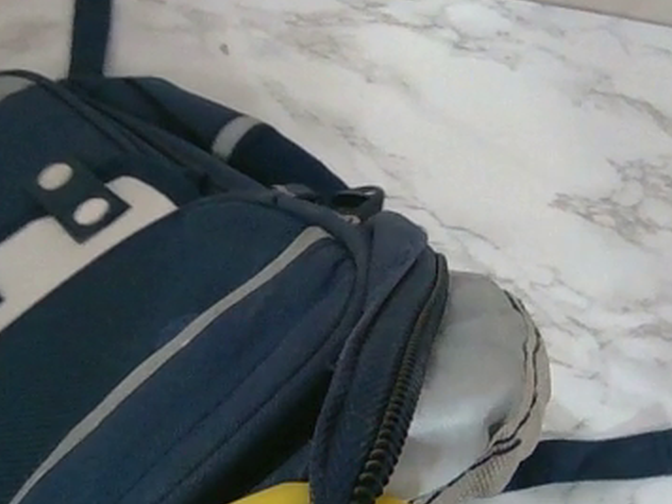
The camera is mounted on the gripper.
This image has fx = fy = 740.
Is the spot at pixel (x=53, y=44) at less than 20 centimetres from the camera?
No
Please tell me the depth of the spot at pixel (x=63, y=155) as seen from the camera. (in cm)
34.5 centimetres
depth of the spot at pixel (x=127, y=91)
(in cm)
38.4 centimetres
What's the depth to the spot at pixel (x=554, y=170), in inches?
18.5 inches
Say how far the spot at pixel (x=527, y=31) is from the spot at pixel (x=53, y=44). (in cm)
31.7 centimetres
